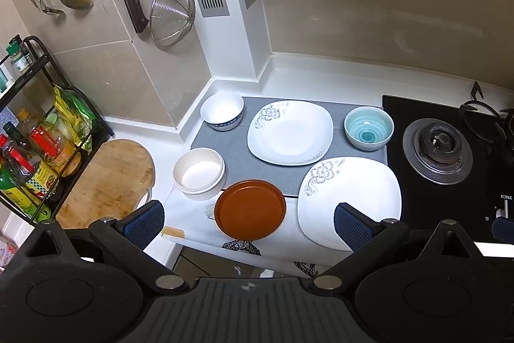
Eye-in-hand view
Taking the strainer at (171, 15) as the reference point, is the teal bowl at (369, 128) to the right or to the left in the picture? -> right
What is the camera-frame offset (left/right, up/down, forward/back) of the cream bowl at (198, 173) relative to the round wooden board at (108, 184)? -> right 268 mm, up 41 mm and back 33 mm
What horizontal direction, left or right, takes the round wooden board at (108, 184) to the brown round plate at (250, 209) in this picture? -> right
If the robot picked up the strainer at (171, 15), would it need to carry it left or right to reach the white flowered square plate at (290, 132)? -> right
